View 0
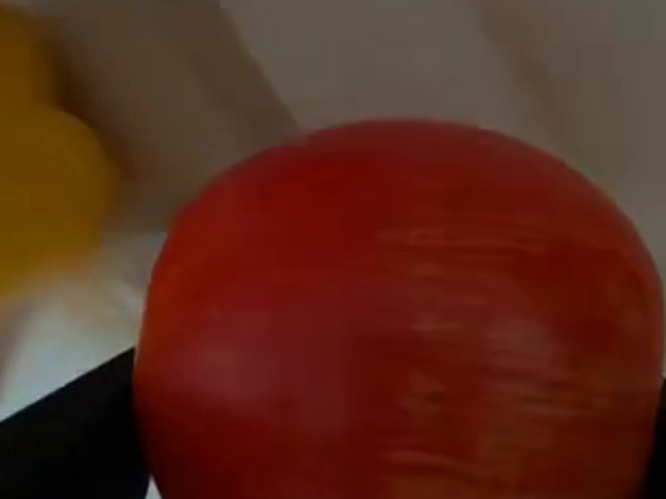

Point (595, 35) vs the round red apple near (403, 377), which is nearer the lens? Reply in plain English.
The round red apple near (403, 377).
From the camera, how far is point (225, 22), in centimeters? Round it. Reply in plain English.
Around 16 cm.
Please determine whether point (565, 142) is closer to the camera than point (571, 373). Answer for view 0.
No
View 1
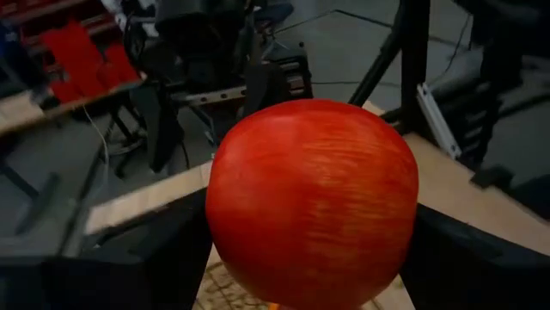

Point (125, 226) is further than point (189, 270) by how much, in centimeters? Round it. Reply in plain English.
About 50 cm.
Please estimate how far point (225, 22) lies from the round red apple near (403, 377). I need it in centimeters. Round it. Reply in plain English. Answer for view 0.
12 cm or so.
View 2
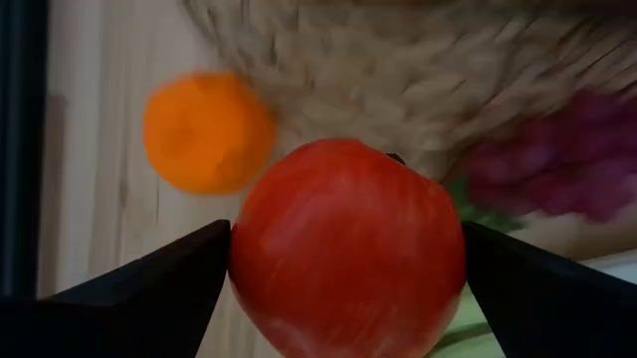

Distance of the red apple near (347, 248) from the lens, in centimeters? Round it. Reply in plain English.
It's 8 cm away.
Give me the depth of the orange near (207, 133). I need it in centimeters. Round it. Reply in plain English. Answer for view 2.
The camera is 16 cm from the orange near (207, 133).
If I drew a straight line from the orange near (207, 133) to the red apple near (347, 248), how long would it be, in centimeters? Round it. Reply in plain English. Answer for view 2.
About 11 cm.
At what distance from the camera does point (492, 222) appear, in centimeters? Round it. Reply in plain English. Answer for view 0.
Point (492, 222) sits about 7 cm away.
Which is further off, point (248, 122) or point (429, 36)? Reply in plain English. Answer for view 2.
Point (429, 36), I'd say.
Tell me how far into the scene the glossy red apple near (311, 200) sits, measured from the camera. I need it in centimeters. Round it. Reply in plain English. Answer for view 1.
Close to 7 cm.
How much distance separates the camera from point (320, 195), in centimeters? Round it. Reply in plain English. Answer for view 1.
Its depth is about 7 cm.
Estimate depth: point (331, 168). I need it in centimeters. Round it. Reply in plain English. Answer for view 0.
That's 8 cm.
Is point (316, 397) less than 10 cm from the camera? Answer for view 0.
Yes
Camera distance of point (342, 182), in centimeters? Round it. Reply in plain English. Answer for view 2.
It's 8 cm away.
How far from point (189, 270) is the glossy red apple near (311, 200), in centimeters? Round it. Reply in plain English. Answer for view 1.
Close to 4 cm.
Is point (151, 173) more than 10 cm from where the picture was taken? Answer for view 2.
Yes
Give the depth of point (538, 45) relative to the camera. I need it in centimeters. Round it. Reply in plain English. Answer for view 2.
About 19 cm.
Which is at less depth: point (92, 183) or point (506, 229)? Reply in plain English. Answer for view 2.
Point (506, 229), I think.
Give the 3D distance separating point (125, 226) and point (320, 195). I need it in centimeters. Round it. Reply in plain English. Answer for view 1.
I get 63 cm.
